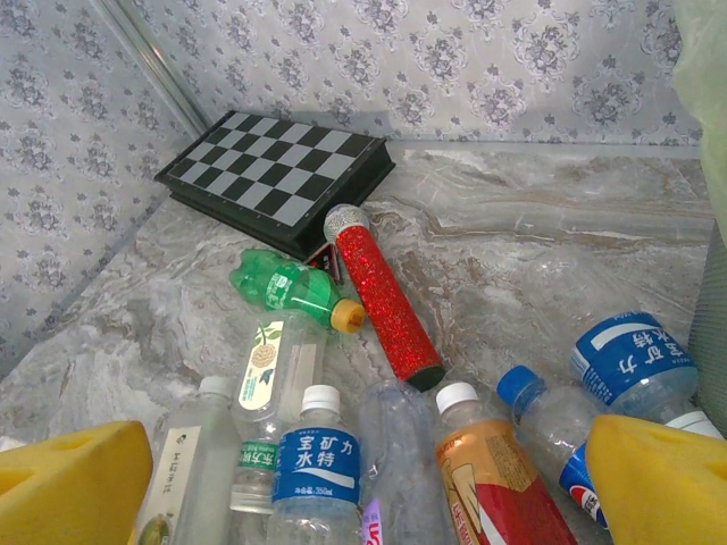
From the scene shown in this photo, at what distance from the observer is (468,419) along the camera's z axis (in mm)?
300

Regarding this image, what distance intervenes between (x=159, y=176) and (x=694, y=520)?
76.2 cm

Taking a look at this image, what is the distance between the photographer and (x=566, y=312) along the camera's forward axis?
34.1 cm

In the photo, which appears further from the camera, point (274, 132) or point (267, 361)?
point (274, 132)

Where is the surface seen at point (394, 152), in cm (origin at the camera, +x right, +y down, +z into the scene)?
(4.0, -16.1, 59.4)

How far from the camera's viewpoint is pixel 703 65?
0.516ft

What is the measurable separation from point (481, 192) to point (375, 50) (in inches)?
8.66

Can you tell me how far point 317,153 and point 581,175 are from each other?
0.317 metres

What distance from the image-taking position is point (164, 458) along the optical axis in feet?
1.151

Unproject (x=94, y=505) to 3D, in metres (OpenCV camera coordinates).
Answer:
(-0.047, 0.040, 0.076)

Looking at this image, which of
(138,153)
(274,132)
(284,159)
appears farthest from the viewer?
(138,153)

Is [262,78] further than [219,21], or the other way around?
[262,78]

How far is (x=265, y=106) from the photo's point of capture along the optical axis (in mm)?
711

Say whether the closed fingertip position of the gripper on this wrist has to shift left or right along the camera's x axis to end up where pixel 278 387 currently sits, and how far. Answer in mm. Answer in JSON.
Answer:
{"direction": "left", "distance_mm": 70}

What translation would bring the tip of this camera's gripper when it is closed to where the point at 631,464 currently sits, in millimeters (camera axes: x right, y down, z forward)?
(47, -1, -14)

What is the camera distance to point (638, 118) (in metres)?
0.458

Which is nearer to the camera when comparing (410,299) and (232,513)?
(232,513)

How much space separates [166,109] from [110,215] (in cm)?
20.7

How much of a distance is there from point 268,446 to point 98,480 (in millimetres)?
289

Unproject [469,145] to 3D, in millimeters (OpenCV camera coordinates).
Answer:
(130, -158, 551)

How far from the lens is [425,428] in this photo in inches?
12.27

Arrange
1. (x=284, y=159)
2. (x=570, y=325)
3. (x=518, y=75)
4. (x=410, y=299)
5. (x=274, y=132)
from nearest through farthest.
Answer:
(x=570, y=325) → (x=410, y=299) → (x=518, y=75) → (x=284, y=159) → (x=274, y=132)

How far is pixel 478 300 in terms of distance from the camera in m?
0.409

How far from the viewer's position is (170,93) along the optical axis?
2.463 ft

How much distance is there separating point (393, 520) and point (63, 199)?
65.9cm

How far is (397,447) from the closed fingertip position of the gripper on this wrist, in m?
0.221

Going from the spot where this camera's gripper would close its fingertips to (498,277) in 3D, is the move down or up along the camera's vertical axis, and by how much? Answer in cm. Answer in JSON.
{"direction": "up", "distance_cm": 3.1}
